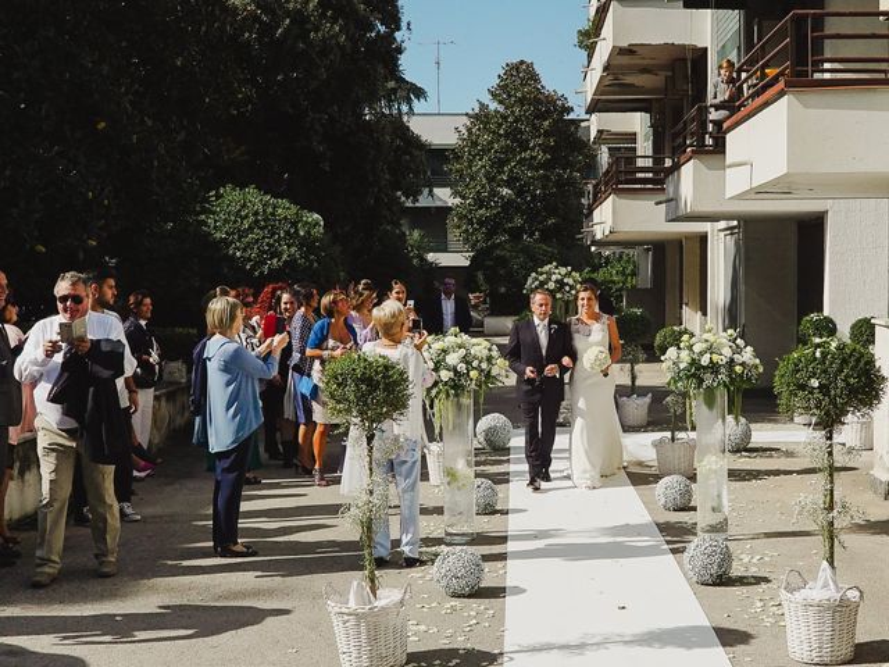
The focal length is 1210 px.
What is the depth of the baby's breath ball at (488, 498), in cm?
1139.8
